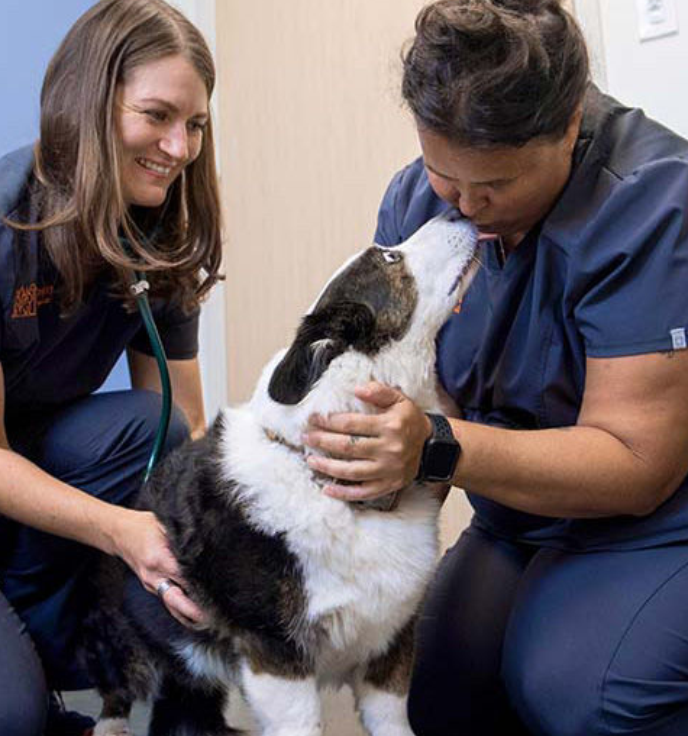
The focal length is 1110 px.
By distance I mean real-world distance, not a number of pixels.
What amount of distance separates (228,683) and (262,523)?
368 millimetres

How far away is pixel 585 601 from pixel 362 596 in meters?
0.35

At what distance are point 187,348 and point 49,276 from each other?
1.44 ft

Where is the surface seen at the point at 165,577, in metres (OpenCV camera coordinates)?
(-0.25, 0.30, 1.58)

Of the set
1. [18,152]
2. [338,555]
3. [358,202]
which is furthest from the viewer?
[358,202]

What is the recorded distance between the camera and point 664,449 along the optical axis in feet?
4.91

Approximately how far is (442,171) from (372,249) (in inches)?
6.5

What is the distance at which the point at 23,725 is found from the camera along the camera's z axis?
1.60 metres

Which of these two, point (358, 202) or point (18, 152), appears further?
point (358, 202)

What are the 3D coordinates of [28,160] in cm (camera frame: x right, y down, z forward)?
(-51, -34, 179)

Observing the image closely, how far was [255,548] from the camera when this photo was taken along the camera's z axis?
147 cm

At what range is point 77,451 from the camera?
192 cm

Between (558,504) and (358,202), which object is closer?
(558,504)

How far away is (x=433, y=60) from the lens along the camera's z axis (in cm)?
145

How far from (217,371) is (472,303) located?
2041mm

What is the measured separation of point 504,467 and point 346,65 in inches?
88.7

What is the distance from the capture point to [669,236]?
4.91 ft

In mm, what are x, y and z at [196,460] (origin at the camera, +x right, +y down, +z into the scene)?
(-219, 136, 1637)

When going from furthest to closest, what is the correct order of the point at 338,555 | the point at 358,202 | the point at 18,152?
the point at 358,202
the point at 18,152
the point at 338,555

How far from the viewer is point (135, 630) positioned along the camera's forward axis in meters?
1.75

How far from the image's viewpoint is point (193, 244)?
1.92 meters

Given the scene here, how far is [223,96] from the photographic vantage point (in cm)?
375
